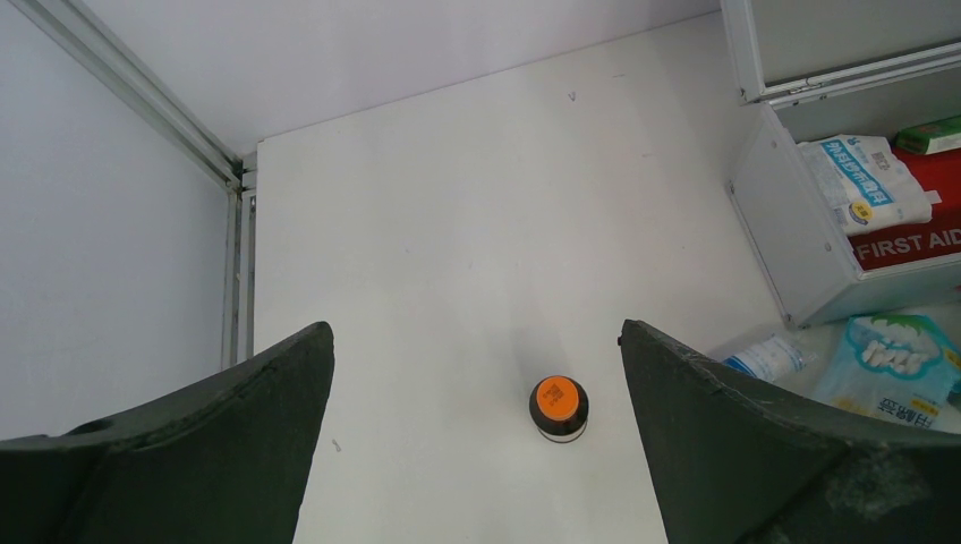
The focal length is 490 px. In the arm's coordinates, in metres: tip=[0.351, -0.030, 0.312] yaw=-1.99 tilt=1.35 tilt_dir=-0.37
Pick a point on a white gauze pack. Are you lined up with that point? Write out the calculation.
White gauze pack: pixel (869, 186)
Spot straight below the gripper: (545, 452)
Offset right in the image ≈ 0.282 m
Offset up in the image ≈ 0.192 m
Image right, in the arm's axes = (cos(yaw), sin(yaw)) = (cos(-1.99), sin(-1.99)) = (-0.407, -0.913)
Image up, in the arm's axes = (-sin(yaw), cos(yaw)) = (0.913, -0.407)
Move = offset right × image right + offset up × image up = 0.282 × (-0.407, -0.913) + 0.192 × (0.913, -0.407) = (0.061, -0.336) m
Goal = tip + move = (0.351, -0.030) + (0.061, -0.336) = (0.412, -0.366) m
Length of the move = √(0.061² + (-0.336)²) = 0.341 m
Lined up (within 0.02 m)? 0.341 ≥ 0.02, so no
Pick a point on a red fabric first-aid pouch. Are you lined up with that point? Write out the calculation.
Red fabric first-aid pouch: pixel (902, 244)
Spot straight below the gripper: (545, 452)
Offset right in the image ≈ 0.303 m
Offset up in the image ≈ 0.149 m
Image right, in the arm's axes = (cos(yaw), sin(yaw)) = (cos(-1.99), sin(-1.99)) = (-0.407, -0.913)
Image up, in the arm's axes = (-sin(yaw), cos(yaw)) = (0.913, -0.407)
Move = offset right × image right + offset up × image up = 0.303 × (-0.407, -0.913) + 0.149 × (0.913, -0.407) = (0.013, -0.337) m
Goal = tip + move = (0.351, -0.030) + (0.013, -0.337) = (0.364, -0.367) m
Length of the move = √(0.013² + (-0.337)²) = 0.337 m
Lined up (within 0.02 m)? 0.337 ≥ 0.02, so no
